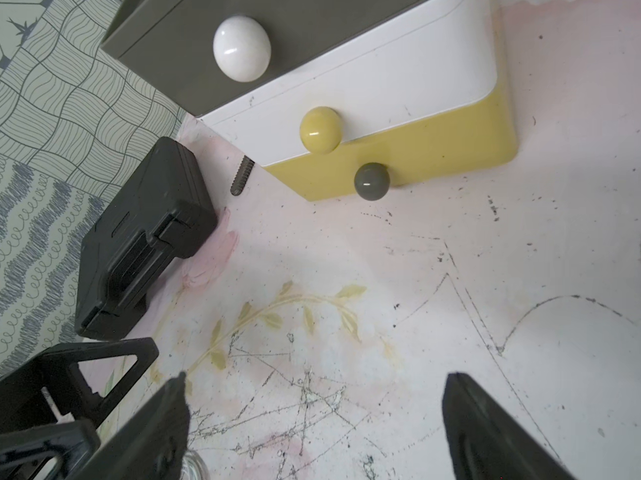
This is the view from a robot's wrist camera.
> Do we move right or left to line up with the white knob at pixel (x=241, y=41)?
left
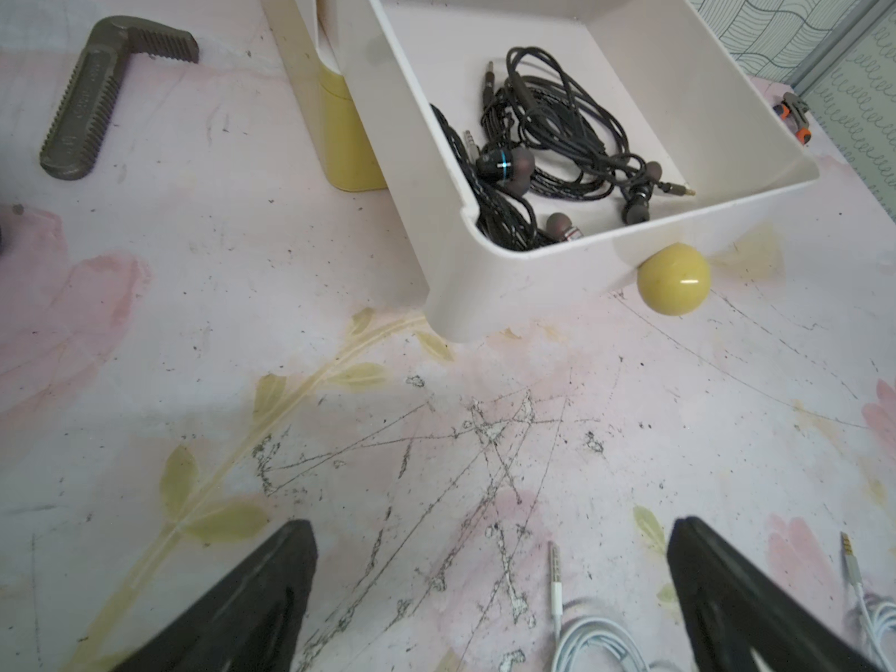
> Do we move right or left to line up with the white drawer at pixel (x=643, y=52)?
right
